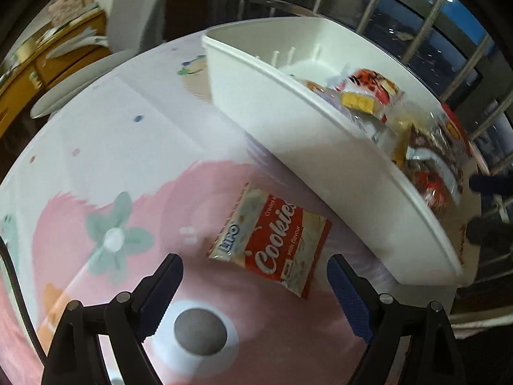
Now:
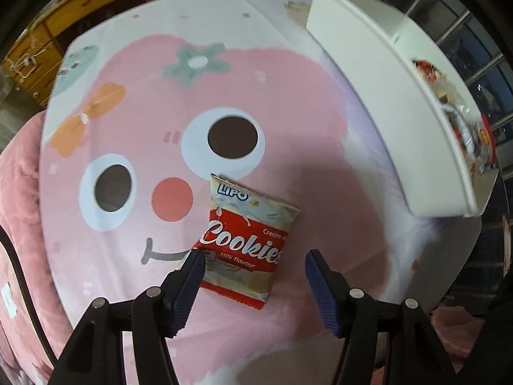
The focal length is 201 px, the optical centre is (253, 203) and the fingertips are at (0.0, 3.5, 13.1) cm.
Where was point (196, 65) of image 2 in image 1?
[114, 246]
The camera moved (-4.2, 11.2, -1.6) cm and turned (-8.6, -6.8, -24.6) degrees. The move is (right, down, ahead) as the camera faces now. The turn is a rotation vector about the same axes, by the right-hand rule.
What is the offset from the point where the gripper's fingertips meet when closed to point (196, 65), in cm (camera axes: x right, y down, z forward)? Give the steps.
In image 1: (114, 246)
Lens distortion: too large to triangulate
Depth ≈ 17.0 cm
Right of the camera ≈ -6.0 cm
Down from the camera ≈ -14.6 cm
Offset = (right, down, depth) - fingertips = (-6.0, -14.6, 17.0) - (0.0, 3.5, 13.1) = (-6.0, -18.1, 3.9) cm
Would closing now pinch that exact spot? no
